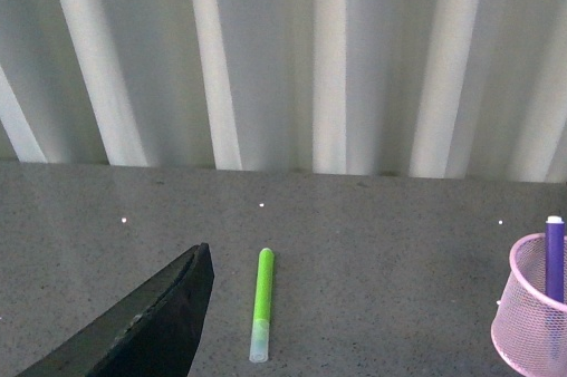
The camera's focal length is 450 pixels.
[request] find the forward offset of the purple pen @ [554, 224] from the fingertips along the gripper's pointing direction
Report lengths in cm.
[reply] 22.6
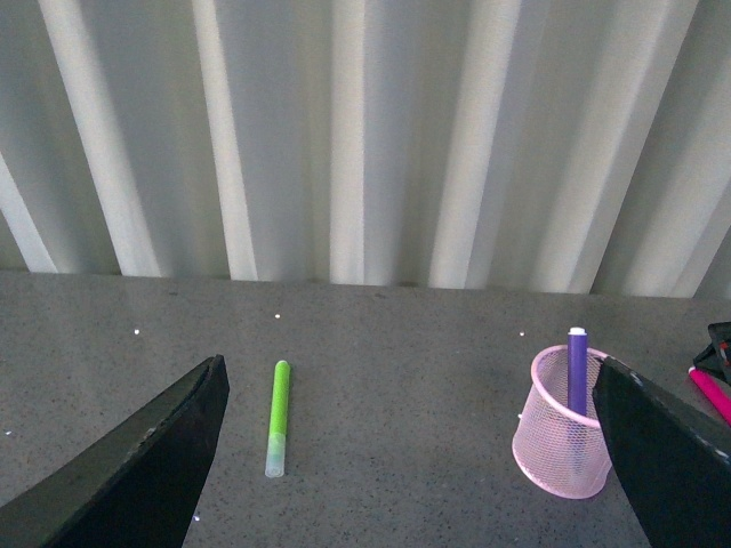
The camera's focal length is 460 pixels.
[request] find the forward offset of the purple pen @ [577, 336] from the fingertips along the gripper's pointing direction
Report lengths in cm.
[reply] 22.9
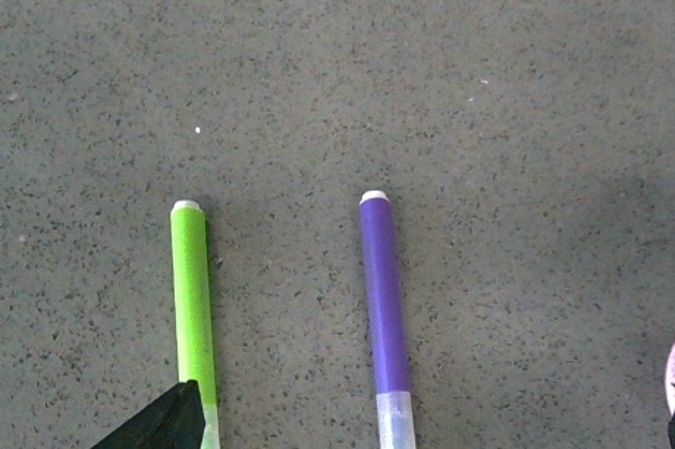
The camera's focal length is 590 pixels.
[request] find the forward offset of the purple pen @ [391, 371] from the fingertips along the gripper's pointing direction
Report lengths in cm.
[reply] 12.9
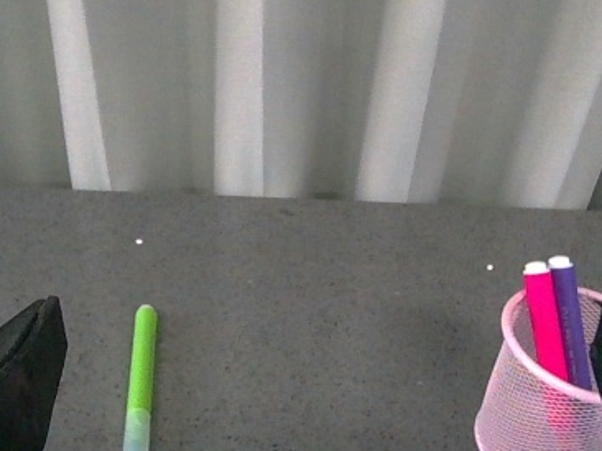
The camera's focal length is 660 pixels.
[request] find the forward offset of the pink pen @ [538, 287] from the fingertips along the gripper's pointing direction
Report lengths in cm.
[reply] 20.3
